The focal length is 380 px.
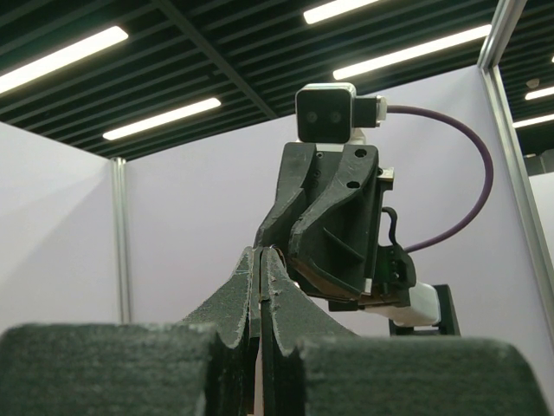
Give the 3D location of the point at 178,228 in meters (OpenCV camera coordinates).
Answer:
(-0.278, 0.058, 1.050)

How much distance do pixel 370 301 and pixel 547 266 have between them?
1.910ft

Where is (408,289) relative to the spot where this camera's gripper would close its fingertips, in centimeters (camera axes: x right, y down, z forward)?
(13.5, 6.1, 22.0)

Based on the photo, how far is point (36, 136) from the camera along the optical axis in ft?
2.973

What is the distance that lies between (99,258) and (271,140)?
57.4 cm

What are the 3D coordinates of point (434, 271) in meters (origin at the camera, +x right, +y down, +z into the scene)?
(0.338, 0.137, 0.816)

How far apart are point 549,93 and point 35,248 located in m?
4.683

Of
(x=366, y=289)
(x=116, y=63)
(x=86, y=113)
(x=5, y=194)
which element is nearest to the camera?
(x=366, y=289)

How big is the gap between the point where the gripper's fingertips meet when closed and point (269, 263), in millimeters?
27

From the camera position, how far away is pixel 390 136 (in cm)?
89.6

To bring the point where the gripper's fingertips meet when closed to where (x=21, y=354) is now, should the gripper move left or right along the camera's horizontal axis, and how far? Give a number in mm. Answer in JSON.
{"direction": "left", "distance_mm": 16}

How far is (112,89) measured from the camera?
3079 mm

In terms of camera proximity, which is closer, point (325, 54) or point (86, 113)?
point (325, 54)

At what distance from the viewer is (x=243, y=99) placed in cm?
339.1

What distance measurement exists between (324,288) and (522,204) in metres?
0.750

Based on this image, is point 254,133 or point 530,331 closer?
point 530,331

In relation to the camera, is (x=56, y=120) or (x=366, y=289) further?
(x=56, y=120)

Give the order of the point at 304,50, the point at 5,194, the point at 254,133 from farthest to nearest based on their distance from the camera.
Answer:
the point at 304,50 > the point at 254,133 > the point at 5,194

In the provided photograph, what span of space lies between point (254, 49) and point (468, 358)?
311.0 centimetres

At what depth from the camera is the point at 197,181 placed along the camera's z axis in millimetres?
1051

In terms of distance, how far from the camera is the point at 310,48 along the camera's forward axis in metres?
2.938

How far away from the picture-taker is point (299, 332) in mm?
73

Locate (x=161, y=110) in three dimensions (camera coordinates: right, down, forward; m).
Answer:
(-1.072, -0.902, 3.434)

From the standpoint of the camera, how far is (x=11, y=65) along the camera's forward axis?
262.4cm

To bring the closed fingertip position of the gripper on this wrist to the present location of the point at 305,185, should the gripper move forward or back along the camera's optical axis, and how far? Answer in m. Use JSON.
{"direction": "forward", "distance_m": 0.088}

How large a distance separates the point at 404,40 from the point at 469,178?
2467mm

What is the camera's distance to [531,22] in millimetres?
3006
